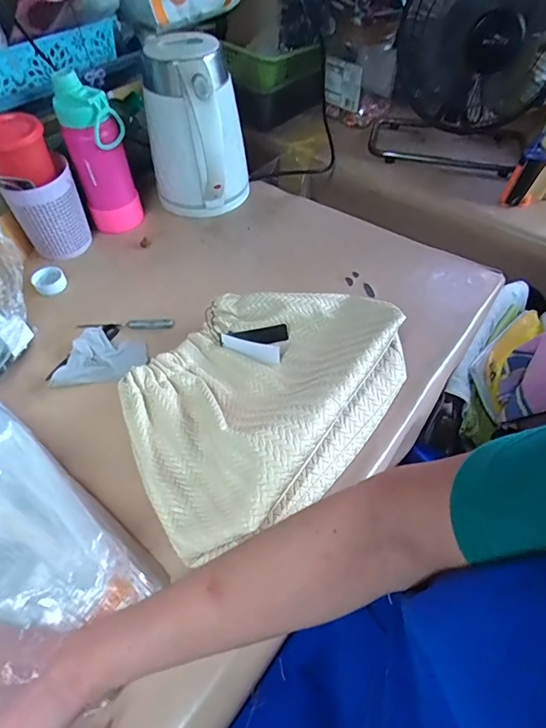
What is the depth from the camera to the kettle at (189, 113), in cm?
66.0
